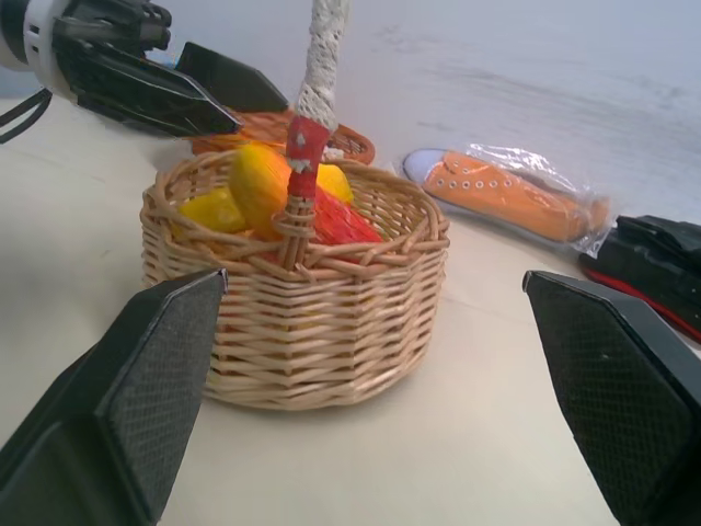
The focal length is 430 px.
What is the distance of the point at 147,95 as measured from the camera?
19.4 cm

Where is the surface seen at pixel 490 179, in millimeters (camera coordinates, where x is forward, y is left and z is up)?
(611, -201, 114)

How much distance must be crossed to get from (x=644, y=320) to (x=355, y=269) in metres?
0.150

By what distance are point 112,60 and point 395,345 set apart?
207 millimetres

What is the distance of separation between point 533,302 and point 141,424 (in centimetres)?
8.3

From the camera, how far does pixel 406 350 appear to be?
27.0cm

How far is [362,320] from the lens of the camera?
229 millimetres

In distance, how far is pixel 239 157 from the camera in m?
0.264

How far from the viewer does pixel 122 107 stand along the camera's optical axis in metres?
0.200

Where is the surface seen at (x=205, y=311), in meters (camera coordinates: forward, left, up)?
(0.089, 0.029, -0.011)

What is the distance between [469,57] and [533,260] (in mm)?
372

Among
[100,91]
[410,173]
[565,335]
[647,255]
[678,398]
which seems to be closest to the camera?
[678,398]

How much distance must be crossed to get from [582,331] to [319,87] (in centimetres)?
14.6

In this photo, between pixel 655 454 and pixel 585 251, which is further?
pixel 585 251

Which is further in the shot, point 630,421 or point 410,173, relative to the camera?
point 410,173

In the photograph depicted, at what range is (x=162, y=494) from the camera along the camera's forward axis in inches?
2.65

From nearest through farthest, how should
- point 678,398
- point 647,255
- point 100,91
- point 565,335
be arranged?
point 678,398 < point 565,335 < point 100,91 < point 647,255

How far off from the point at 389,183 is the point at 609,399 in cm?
31.6

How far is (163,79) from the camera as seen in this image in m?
0.194

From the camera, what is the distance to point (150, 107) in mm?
197

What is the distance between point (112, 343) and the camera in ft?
0.209

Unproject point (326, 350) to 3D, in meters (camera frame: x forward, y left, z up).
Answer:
(0.231, 0.011, -0.048)

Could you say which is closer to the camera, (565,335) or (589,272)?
(565,335)
